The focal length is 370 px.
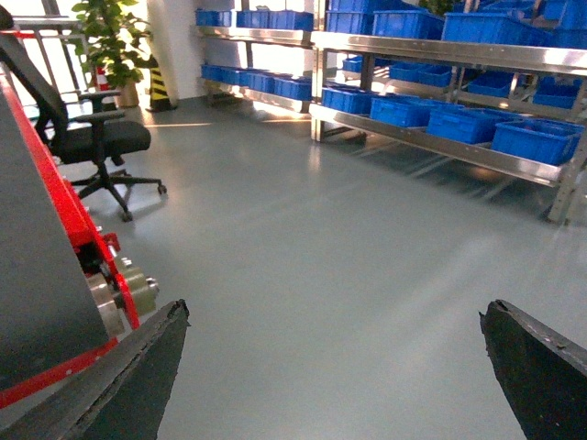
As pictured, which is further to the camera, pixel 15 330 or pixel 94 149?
pixel 94 149

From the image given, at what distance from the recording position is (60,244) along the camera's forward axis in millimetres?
521

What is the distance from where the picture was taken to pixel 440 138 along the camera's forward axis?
2361 millimetres

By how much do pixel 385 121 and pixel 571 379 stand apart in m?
2.72

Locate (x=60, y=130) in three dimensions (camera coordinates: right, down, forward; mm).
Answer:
(-1282, -521, 1966)

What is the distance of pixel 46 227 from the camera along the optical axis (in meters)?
0.56

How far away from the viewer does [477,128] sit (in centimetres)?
225.7

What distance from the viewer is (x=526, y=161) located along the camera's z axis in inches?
80.23

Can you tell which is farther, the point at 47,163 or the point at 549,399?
the point at 47,163

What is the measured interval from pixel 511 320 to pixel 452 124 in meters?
2.51

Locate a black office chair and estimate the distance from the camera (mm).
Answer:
(96, 146), 1966 mm

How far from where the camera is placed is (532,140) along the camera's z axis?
2.01m

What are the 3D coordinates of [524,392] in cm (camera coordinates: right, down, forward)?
(5.2, 3.9, 8.5)

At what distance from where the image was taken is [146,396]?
0.260ft

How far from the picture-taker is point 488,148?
7.273 feet

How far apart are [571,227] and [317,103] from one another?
202.6 centimetres

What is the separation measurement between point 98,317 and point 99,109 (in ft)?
7.58

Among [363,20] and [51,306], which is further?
[363,20]
